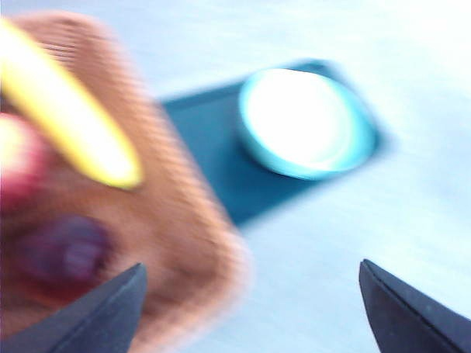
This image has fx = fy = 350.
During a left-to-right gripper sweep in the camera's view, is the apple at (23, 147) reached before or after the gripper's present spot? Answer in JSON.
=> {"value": "before"}
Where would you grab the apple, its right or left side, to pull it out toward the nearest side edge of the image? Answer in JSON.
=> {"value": "left"}
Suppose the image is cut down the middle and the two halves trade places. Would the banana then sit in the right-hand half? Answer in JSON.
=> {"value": "yes"}
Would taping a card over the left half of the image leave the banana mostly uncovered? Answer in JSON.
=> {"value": "no"}
